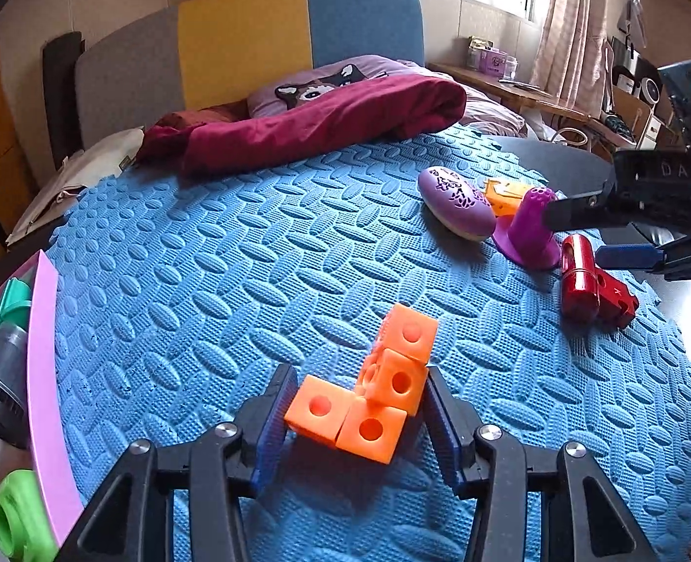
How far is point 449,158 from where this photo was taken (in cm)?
28.7

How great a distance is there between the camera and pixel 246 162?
0.819ft

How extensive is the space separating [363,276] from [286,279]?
0.044m

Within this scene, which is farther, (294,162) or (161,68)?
(161,68)

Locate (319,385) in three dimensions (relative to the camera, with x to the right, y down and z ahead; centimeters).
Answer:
(-0.9, 3.7, 10.3)

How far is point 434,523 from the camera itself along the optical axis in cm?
8.3

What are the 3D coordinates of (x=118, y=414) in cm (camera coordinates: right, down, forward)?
(-11.6, 6.5, 10.9)

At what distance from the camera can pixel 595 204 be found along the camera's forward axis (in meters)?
0.107

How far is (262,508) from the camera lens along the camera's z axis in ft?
0.290

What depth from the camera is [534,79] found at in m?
1.051

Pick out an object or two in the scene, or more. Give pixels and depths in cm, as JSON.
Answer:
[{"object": "blue foam mat", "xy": [212, 295], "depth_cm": 16.1}, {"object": "orange cubes", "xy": [374, 393], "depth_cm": 9.7}]

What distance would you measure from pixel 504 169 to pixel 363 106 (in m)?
0.165

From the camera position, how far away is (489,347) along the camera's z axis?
138mm

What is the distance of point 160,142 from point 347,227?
27.0cm

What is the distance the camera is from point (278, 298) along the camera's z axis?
159 mm

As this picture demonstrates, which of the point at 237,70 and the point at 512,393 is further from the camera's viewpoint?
the point at 237,70

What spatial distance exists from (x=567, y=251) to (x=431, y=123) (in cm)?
21.7
